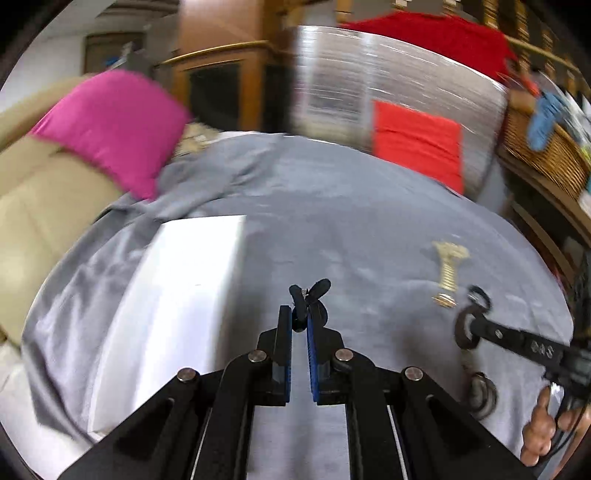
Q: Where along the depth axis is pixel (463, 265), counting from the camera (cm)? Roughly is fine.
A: 36
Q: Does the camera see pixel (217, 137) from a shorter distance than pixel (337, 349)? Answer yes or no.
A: No.
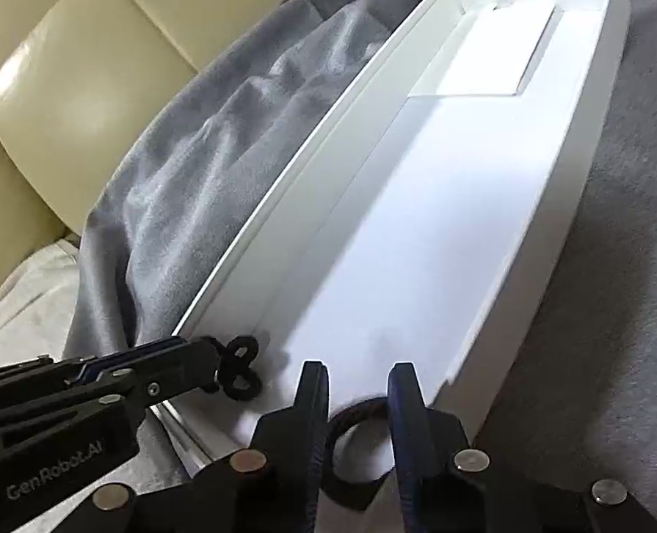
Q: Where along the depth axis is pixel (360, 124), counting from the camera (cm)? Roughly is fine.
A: 25
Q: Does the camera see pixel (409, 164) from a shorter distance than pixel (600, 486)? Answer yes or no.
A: No.
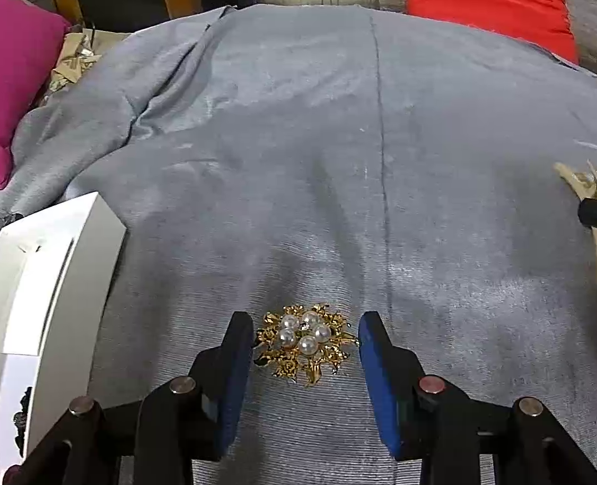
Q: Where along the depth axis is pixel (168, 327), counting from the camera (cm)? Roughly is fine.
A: 19
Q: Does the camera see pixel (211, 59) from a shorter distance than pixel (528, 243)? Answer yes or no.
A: No.
